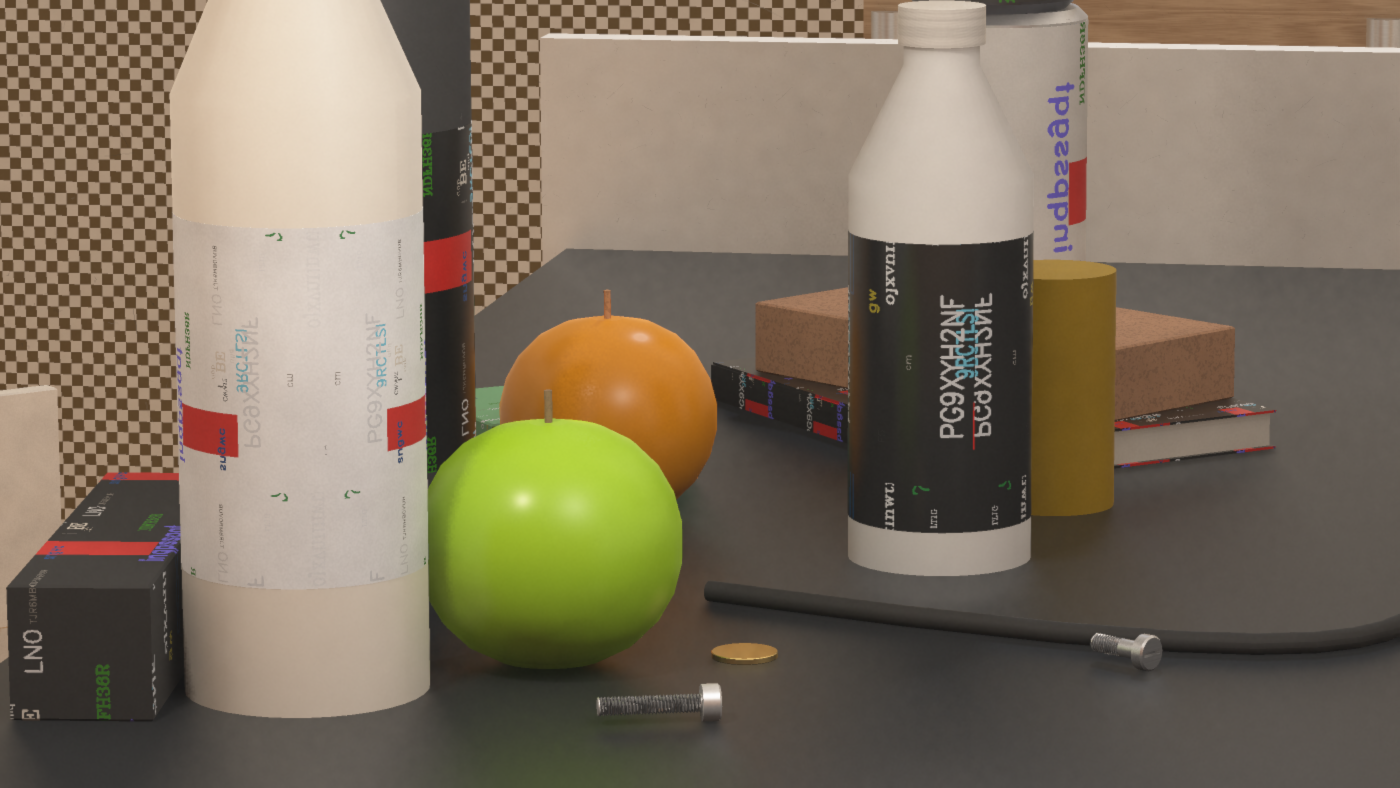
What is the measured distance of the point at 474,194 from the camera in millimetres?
4119

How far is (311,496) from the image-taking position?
56.32 inches

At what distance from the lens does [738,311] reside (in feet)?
7.053

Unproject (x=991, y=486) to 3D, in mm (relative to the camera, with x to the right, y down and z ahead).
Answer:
(99, 32, 1625)

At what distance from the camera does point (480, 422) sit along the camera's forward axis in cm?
176.0

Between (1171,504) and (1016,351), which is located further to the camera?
(1171,504)

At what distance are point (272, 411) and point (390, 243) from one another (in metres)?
0.062

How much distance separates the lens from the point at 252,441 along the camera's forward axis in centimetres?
142.9

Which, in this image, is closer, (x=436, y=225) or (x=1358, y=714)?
(x=1358, y=714)

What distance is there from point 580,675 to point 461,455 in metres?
0.079

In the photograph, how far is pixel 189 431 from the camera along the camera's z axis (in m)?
1.445

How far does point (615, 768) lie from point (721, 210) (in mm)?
948

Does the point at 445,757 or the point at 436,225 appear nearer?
the point at 445,757

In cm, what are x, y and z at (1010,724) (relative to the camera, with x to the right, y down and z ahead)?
(9.3, 9.9, 143.2)

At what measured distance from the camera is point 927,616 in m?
1.548

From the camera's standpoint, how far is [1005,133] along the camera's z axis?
161.9cm

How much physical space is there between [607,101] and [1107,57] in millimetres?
244

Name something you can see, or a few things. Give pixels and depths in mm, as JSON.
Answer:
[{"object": "box", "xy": [101, 608], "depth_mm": 1433}, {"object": "bolt", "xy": [1135, 650], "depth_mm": 1491}]
